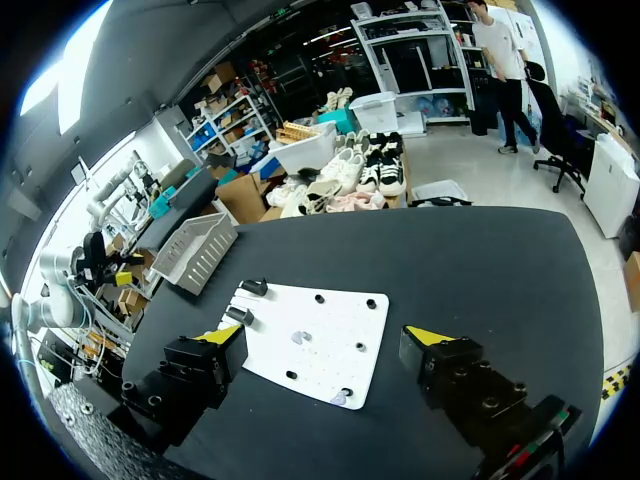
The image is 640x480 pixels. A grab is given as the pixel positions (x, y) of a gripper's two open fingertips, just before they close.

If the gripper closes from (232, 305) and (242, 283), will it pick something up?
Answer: No

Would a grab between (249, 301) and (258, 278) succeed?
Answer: Yes

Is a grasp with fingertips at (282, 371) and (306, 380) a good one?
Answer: Yes

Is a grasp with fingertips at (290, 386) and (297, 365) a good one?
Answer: Yes

